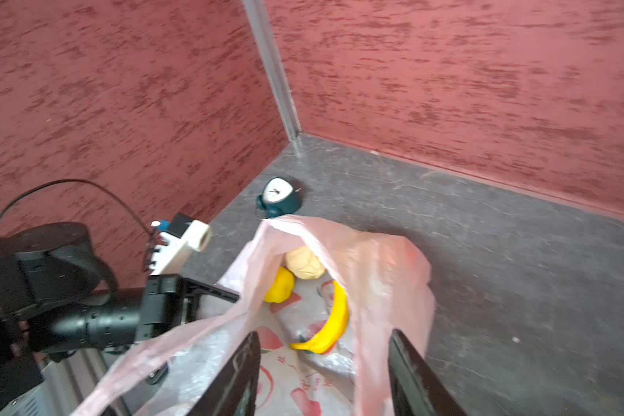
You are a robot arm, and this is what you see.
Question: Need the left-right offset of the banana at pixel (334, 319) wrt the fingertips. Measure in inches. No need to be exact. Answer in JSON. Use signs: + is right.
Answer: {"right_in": 1}

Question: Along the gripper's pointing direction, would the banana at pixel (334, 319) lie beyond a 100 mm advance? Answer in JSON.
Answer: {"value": true}

